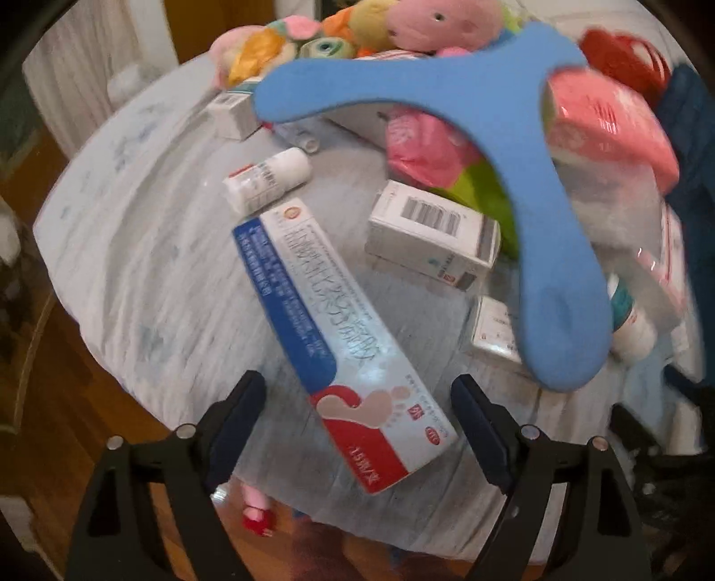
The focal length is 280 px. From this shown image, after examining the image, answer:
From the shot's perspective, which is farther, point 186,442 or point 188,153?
point 188,153

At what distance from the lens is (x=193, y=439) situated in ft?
0.22

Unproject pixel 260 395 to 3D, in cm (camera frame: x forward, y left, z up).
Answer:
(11.1, 4.2, -4.1)

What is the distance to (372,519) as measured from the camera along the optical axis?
0.317 ft

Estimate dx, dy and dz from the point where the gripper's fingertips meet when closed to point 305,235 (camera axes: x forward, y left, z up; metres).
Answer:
(0.007, 0.026, 0.069)

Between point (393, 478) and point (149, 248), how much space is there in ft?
0.66

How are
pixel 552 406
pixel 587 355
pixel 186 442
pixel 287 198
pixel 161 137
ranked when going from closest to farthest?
pixel 186 442
pixel 587 355
pixel 552 406
pixel 287 198
pixel 161 137

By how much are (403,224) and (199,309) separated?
0.12 meters

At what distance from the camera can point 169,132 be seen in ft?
0.71

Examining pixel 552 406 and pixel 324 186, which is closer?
pixel 552 406

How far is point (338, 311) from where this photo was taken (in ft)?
0.40

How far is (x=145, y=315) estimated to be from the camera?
13.3cm

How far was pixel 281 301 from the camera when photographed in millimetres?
124

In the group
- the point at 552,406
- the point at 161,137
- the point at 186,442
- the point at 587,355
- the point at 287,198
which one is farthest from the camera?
the point at 161,137

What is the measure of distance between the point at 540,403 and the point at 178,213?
264mm

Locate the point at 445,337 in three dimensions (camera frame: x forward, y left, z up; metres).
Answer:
(0.132, -0.045, -0.018)

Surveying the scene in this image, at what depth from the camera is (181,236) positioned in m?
0.16

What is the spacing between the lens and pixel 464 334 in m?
0.13

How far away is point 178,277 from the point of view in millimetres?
144

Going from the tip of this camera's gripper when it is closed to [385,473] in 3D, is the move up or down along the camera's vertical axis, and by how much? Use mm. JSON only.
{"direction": "down", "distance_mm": 35}

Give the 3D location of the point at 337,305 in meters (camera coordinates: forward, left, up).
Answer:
(0.124, 0.008, -0.002)

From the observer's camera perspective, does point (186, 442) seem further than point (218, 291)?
No

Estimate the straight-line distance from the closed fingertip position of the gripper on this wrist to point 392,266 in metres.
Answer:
0.06

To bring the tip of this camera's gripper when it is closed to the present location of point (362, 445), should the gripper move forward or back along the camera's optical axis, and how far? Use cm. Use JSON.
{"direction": "back", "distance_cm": 3.0}

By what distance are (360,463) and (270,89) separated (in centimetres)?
24.0

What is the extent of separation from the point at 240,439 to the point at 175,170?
0.744 feet

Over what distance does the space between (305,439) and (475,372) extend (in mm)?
88
